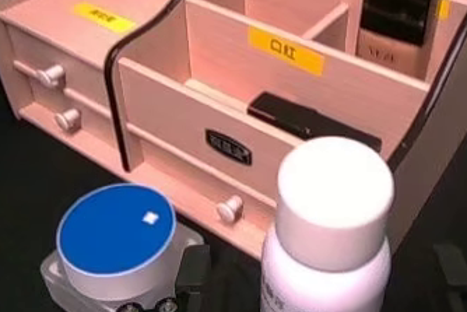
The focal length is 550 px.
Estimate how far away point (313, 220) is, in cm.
15.5
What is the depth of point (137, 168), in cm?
35.2
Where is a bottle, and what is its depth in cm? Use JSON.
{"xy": [326, 252], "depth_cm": 16.0}
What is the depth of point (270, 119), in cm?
31.0
